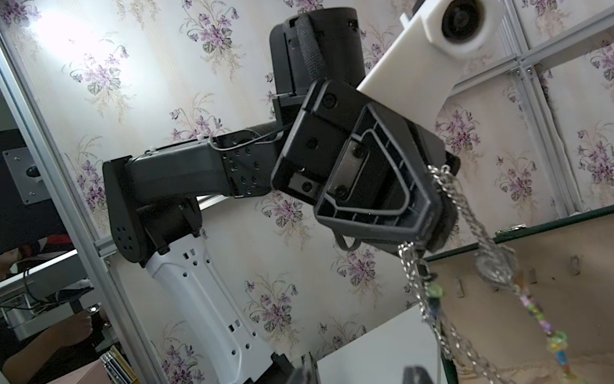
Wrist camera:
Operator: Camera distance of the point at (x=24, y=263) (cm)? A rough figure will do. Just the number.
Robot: 82
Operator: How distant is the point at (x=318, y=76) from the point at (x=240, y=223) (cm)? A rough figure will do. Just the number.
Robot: 58
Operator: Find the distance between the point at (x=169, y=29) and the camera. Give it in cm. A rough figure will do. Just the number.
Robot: 78
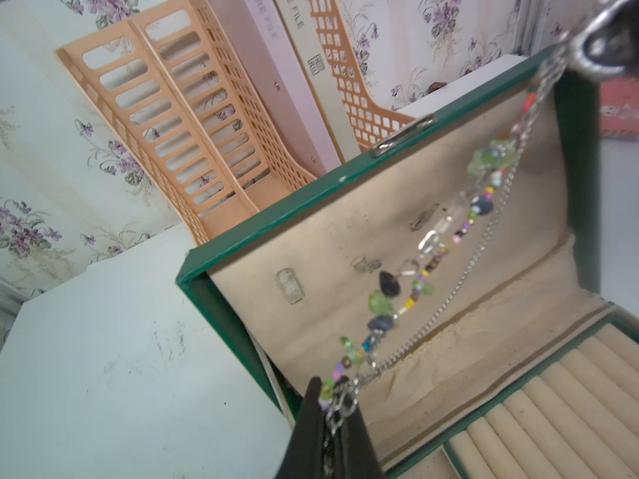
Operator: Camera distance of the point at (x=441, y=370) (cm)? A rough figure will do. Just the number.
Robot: 18
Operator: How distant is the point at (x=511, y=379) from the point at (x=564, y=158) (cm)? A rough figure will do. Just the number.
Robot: 14
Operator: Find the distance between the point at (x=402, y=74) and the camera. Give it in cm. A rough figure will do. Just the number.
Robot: 57
